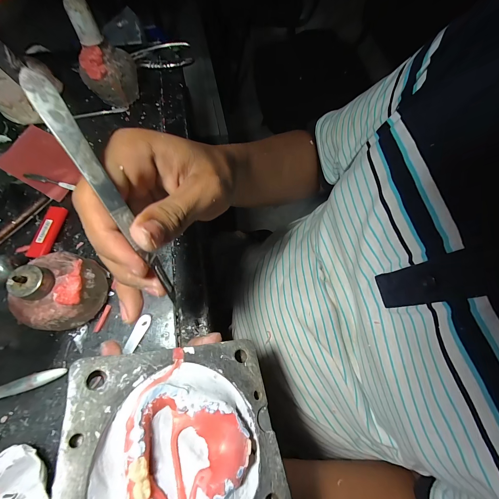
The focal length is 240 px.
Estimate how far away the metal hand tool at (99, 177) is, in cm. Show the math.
Opposite edges: (22, 67), (174, 295)
Physical size across the line of sight ≈ 14.7 cm
Size in pixels = √((174 - 22)² + (295 - 67)²) = 274 px
Distance from the camera = focal length × physical size / size in pixels = 240 × 14.7 / 274 = 12.9 cm
